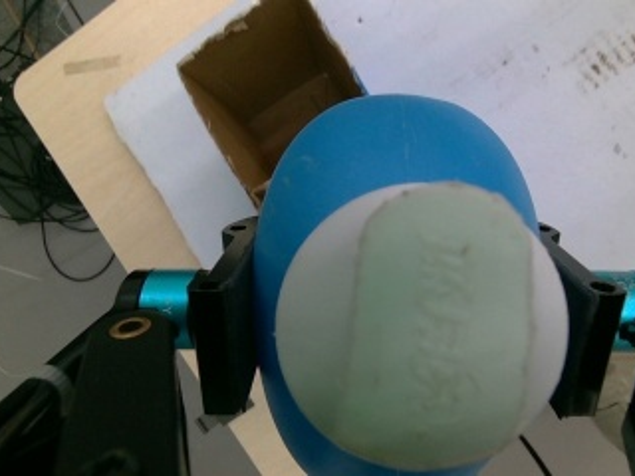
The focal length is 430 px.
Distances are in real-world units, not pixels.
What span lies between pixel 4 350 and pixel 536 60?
1534mm

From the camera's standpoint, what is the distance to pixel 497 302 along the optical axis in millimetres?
61

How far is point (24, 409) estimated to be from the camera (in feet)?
0.232

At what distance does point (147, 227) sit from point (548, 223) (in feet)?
1.370

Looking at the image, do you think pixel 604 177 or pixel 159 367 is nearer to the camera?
pixel 159 367

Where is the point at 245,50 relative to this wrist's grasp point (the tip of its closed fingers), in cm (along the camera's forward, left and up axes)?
(20.4, 7.0, 14.4)

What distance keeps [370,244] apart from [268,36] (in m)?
0.296

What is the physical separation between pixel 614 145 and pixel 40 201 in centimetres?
138.4

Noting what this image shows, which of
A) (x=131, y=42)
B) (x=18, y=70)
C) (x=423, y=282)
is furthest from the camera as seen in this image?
(x=18, y=70)

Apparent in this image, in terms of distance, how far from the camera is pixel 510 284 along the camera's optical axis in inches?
2.42

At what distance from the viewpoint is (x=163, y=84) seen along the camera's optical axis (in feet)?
1.526

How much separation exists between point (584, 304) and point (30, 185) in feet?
4.846

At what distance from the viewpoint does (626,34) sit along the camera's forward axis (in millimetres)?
389

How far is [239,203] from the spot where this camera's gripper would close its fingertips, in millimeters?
362

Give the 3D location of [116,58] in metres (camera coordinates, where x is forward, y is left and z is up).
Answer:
(0.479, 0.217, 0.194)

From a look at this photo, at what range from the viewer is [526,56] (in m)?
0.404

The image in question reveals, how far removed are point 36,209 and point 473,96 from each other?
128.6cm

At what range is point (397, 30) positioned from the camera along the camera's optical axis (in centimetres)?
42.2

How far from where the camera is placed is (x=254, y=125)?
44.1 cm

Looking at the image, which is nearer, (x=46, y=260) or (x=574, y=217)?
(x=574, y=217)

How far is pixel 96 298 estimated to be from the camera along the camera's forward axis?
1.268 meters

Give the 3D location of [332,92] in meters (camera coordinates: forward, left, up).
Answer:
(0.428, -0.015, 0.145)

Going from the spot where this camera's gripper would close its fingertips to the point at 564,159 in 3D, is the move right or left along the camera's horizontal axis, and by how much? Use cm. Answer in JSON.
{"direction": "right", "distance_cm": 22.4}

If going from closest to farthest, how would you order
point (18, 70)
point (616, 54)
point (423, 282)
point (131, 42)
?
1. point (423, 282)
2. point (616, 54)
3. point (131, 42)
4. point (18, 70)

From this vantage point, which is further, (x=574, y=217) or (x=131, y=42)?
(x=131, y=42)

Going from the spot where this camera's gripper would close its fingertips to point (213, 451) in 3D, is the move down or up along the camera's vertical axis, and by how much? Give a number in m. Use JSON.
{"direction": "down", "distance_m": 0.571}

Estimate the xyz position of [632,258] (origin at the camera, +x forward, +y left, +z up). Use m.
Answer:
(0.398, -0.308, -0.020)
